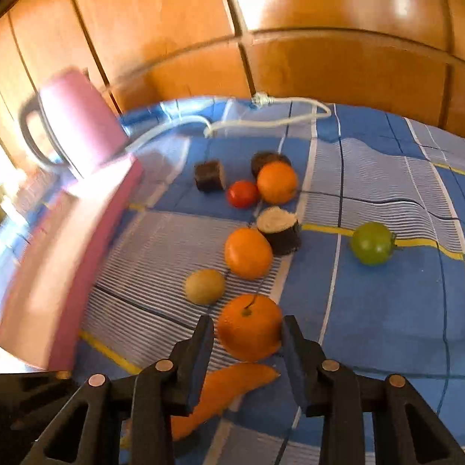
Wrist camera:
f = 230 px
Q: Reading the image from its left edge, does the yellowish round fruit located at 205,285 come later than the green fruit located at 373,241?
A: No
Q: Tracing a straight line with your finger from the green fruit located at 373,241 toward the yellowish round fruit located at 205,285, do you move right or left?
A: Left
